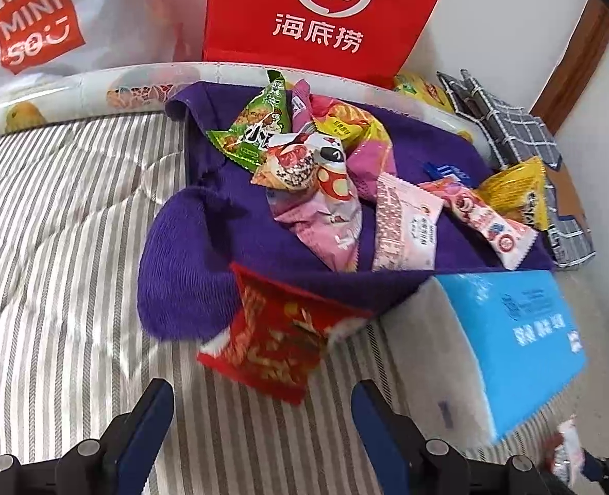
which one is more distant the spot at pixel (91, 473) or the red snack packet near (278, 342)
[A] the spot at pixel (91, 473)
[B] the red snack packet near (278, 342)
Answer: B
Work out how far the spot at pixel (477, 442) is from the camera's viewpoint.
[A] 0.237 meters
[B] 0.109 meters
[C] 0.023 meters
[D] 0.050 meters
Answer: B
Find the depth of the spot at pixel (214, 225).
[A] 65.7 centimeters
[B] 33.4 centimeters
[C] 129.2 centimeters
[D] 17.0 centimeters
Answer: D
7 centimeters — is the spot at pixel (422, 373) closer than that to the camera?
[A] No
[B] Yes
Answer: A
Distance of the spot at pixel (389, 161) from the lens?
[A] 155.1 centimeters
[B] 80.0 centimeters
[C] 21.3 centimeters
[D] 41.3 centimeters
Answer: C
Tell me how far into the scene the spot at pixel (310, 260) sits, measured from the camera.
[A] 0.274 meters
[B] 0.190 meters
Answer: B
